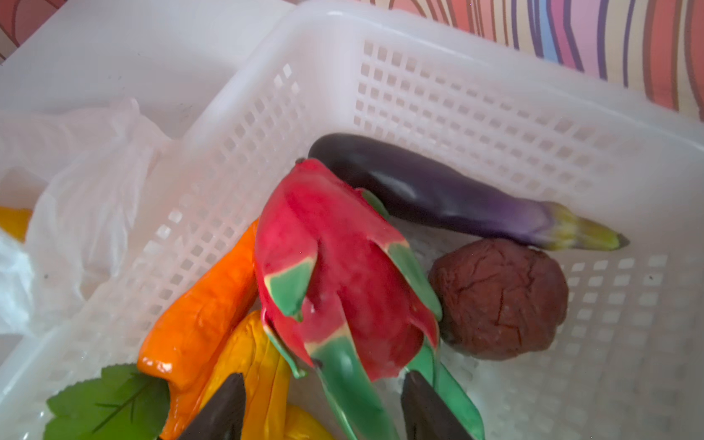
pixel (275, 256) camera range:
135 mm
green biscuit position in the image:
not in frame
